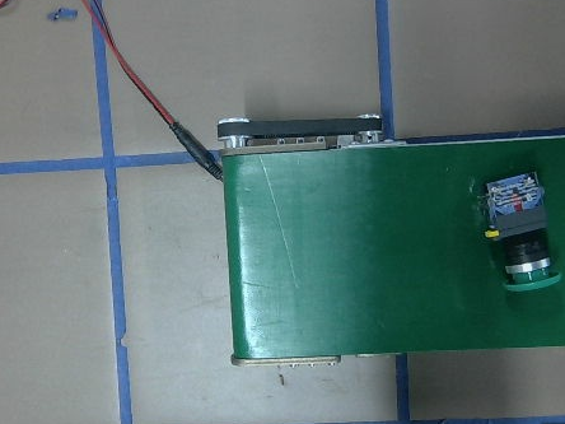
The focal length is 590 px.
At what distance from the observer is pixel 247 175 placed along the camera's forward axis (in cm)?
43.0

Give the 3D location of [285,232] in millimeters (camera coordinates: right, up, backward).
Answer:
(2, -15, -428)

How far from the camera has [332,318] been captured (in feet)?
1.392

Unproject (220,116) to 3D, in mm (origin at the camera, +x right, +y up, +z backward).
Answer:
(-52, 81, -504)

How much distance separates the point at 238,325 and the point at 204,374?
4.07 inches

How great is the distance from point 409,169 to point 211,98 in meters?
0.185

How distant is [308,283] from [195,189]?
14.3 cm

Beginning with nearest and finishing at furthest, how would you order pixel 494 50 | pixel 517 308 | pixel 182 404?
1. pixel 517 308
2. pixel 494 50
3. pixel 182 404

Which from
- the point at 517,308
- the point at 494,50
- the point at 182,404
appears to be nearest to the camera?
the point at 517,308

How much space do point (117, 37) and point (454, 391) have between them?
41.4cm

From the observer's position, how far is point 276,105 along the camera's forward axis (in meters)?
0.500

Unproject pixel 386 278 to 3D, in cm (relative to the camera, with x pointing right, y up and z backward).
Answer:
(7.5, -4.8, -42.1)

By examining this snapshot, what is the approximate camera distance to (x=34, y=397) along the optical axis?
52.6cm

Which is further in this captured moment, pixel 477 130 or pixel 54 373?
pixel 54 373

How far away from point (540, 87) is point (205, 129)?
11.00 inches

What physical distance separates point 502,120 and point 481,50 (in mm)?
60

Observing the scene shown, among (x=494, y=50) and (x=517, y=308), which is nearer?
(x=517, y=308)

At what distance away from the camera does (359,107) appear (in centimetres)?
49.3

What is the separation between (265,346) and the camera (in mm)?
429

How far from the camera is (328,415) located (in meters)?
0.499

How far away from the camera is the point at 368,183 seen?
0.422 metres

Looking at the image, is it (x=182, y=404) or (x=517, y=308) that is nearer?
(x=517, y=308)

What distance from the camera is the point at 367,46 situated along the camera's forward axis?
49.2 centimetres
